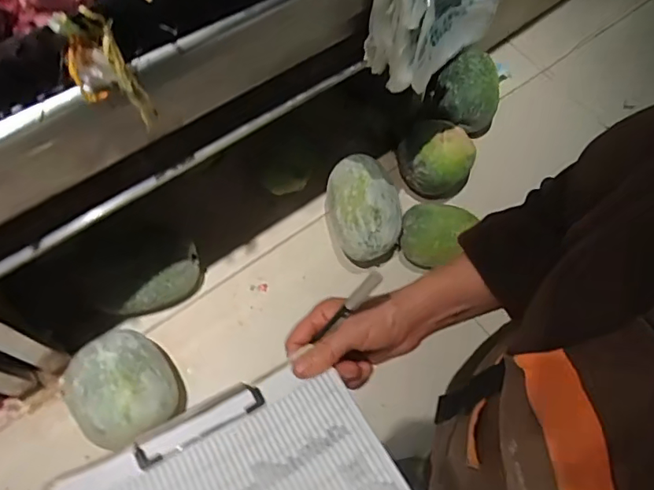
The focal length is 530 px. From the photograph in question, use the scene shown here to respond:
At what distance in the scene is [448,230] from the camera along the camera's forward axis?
4.610 feet

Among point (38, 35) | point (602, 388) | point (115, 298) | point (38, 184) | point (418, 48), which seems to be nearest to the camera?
point (602, 388)

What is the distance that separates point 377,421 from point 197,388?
47.9 cm

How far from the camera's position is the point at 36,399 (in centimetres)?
141.3

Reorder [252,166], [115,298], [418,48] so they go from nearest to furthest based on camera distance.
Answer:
[418,48], [115,298], [252,166]

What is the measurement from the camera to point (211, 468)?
1.325 feet

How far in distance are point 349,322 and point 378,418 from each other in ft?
3.49

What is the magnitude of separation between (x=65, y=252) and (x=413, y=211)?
87.7 cm

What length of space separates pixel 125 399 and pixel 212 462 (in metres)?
0.87

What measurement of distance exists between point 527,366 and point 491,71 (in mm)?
1619

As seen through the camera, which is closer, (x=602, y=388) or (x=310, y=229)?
(x=602, y=388)

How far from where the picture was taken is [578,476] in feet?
0.89

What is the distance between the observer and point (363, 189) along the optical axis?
1431 millimetres

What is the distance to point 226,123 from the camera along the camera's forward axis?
41.82 inches

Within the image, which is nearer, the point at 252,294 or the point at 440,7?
the point at 440,7

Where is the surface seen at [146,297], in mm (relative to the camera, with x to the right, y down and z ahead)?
(-449, 132, 1384)

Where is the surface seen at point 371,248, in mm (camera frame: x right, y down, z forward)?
(123, 10, 1414)

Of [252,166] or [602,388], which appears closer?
[602,388]

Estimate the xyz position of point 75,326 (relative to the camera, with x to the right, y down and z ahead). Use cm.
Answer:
(-60.8, 19.9, 135.9)

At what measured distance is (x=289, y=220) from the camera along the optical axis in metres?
1.65

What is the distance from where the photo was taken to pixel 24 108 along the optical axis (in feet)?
2.33

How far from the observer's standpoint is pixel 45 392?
1.42 meters

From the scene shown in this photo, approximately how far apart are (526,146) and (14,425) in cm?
192.9
